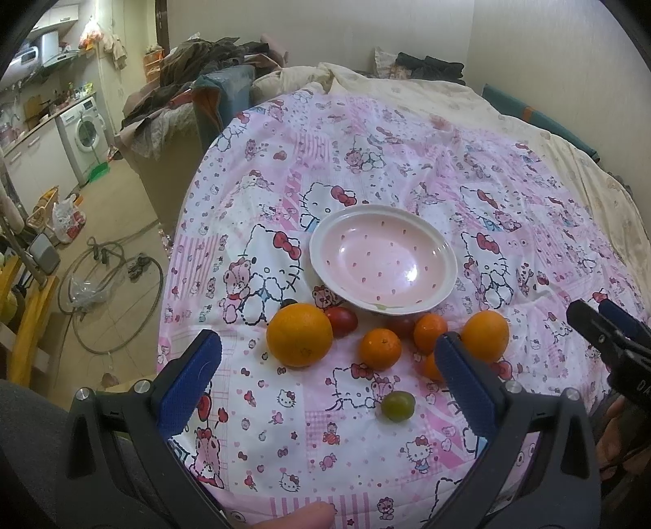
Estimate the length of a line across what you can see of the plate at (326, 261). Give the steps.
Actual span ~ 19.7 cm
Edges: (314, 229), (452, 290)
Span in pixels = sqrt((452 - 314)**2 + (290 - 229)**2) = 151 px
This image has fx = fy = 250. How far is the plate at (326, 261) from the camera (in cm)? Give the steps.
Distance = focal length * actual span / span in pixels = 250 * 19.7 / 151 = 32.6 cm
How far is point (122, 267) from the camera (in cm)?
89.1
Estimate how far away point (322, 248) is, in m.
0.327
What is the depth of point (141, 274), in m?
0.871
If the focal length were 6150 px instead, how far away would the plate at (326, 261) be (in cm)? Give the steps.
Distance = focal length * actual span / span in pixels = 6150 * 19.7 / 151 = 802.4 cm
